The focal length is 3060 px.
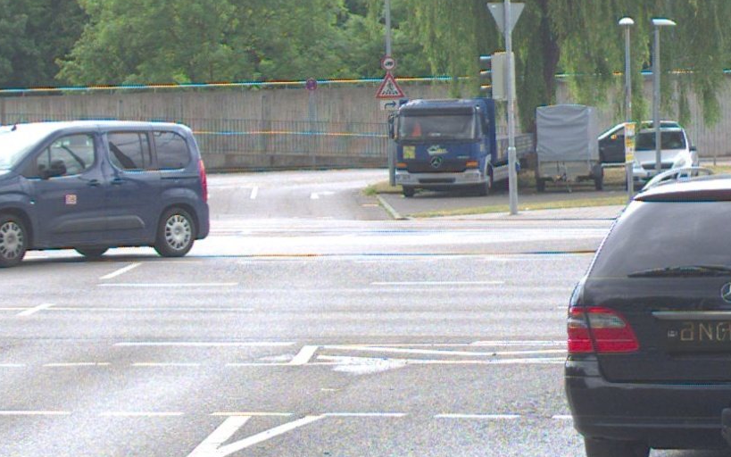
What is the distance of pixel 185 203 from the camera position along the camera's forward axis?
128 feet

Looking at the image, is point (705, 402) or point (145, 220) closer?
point (705, 402)

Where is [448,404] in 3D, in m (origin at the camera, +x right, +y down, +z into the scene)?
(0.52, 1.10, 19.18)

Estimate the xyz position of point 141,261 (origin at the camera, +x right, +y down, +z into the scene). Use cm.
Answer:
(-277, 41, 3796)

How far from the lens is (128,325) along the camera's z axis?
90.0ft

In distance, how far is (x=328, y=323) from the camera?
89.0 feet

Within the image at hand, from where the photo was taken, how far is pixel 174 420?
1823cm

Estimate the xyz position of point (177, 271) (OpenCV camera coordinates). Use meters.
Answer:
(-2.17, 0.49, 35.35)

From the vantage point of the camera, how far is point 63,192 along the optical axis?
37.6 metres

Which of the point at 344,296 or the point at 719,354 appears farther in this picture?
the point at 344,296

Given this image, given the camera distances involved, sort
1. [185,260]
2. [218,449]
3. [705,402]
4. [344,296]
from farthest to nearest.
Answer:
1. [185,260]
2. [344,296]
3. [218,449]
4. [705,402]

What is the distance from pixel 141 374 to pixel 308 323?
16.7ft

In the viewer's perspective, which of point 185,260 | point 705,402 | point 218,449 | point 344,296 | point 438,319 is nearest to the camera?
point 705,402

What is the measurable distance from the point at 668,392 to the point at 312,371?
866 cm

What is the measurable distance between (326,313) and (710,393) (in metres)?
15.0

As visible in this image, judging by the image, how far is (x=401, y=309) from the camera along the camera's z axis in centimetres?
2886

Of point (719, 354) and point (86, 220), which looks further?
point (86, 220)

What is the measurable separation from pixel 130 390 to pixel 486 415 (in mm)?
3027

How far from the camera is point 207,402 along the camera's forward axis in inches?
769

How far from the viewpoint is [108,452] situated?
16.5m

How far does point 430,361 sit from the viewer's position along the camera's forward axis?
2270 cm

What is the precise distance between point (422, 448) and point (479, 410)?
227 centimetres

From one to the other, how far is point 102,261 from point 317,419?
65.6 ft
